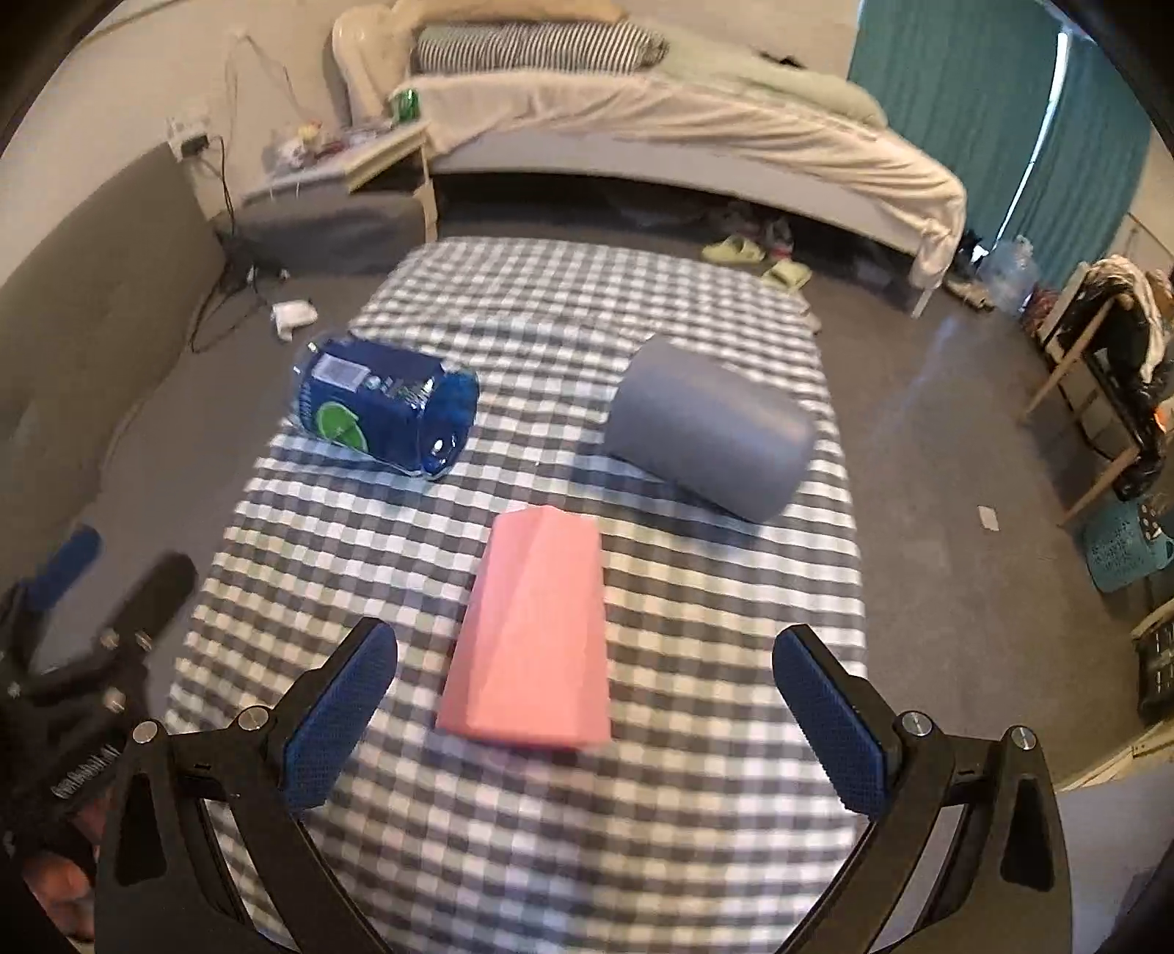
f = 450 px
[INFO] sensor-to-checkered table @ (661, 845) distance: 16 cm
[INFO] closest between the pink faceted cup and the bed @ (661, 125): the pink faceted cup
[INFO] the grey cylinder aperture needed: 7 cm
